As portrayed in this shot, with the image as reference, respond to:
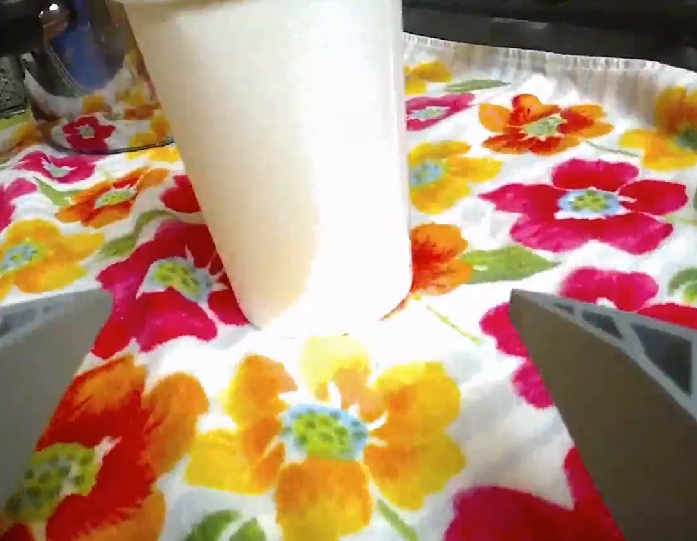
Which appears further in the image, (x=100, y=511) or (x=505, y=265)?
(x=505, y=265)

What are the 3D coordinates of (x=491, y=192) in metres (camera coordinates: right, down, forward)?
(0.057, -0.029, 0.244)

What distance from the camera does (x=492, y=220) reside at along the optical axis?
227 millimetres

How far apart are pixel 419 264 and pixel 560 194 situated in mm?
66

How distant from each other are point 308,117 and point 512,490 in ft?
0.301

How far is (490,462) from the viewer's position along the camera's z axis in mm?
142

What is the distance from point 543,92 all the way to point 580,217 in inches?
5.14

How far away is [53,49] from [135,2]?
24.2 centimetres

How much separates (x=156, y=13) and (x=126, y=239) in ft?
0.495

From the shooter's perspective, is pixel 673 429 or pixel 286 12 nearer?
pixel 673 429

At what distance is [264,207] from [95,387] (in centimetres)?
7.6

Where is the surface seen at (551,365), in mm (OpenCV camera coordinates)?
(33, 16, 104)

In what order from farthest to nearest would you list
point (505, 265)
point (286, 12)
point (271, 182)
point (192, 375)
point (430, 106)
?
point (430, 106) > point (505, 265) > point (192, 375) > point (271, 182) > point (286, 12)

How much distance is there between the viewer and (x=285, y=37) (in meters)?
0.130

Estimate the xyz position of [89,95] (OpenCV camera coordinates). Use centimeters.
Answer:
(-15.3, -9.8, 34.3)

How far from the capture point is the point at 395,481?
0.143m

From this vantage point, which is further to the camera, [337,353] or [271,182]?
[337,353]

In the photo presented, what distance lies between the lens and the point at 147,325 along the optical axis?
0.643 feet

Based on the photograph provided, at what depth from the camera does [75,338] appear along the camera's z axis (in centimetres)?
10.3

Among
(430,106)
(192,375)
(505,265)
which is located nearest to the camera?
(192,375)

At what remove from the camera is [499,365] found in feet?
0.549

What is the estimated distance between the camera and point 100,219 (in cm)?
28.3

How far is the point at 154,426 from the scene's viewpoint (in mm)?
164
